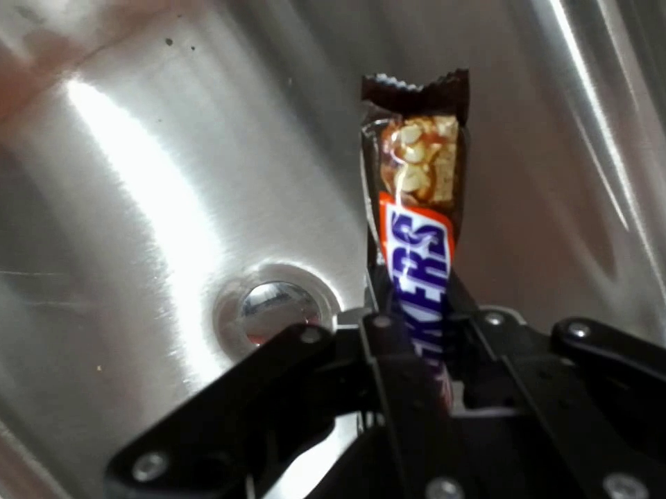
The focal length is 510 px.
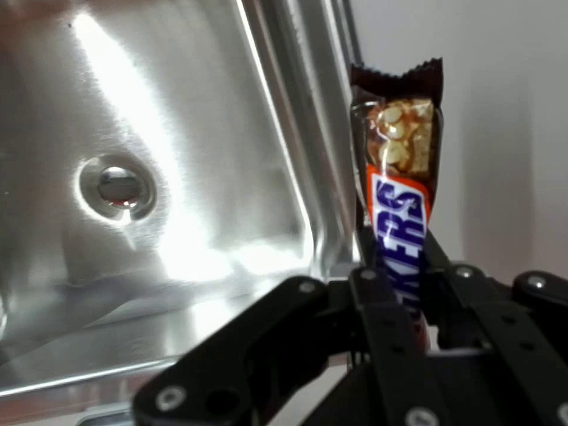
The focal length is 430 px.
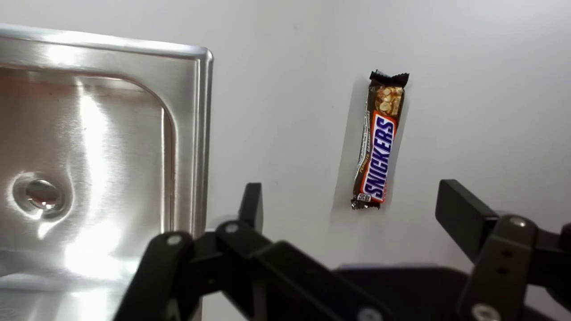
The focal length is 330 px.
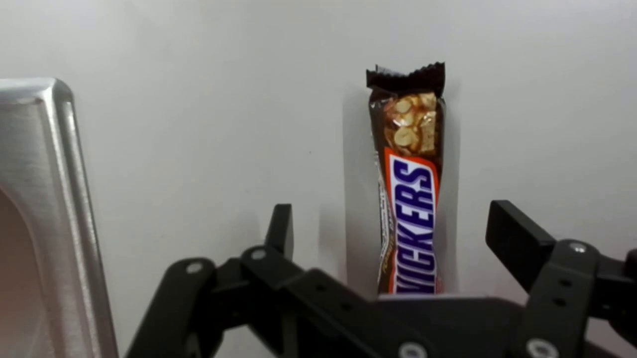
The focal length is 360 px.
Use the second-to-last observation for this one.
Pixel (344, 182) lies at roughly 32.7 cm from the camera.
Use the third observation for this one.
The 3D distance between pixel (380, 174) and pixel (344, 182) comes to 4.3 cm.
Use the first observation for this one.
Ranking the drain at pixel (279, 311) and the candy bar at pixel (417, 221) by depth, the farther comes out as the drain.
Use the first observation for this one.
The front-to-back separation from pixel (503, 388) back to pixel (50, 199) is 13.8 cm.
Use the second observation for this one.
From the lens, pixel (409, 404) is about 7.0 cm away.
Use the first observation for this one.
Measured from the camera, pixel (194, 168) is 23.5 cm away.
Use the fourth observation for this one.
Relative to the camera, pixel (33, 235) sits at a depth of 18.4 cm.
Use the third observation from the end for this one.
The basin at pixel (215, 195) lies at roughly 40.5 cm from the camera.
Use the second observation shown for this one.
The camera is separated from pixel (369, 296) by 11.0 cm.
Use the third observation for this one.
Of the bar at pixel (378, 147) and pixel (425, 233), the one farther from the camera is pixel (425, 233).
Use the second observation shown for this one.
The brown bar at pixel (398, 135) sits 13.5 cm from the camera.
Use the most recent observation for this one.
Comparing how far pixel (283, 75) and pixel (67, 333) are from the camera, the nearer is pixel (283, 75).
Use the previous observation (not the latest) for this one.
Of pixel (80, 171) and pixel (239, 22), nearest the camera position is pixel (239, 22).
